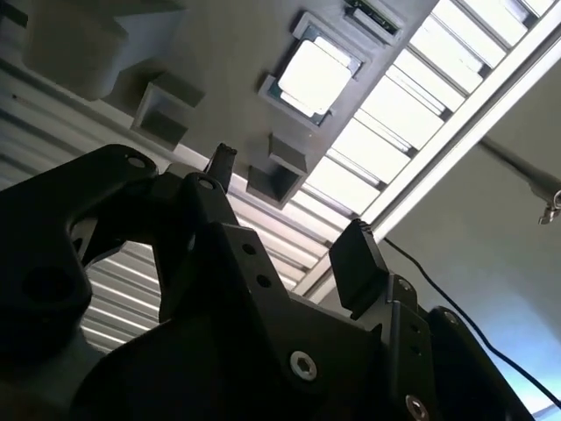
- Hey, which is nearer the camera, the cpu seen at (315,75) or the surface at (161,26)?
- The surface at (161,26).
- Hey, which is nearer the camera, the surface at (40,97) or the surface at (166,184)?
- The surface at (166,184).
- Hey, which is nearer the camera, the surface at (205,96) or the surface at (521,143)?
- The surface at (205,96).
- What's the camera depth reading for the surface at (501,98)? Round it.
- 27 cm.
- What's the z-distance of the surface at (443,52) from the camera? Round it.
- 26 cm.
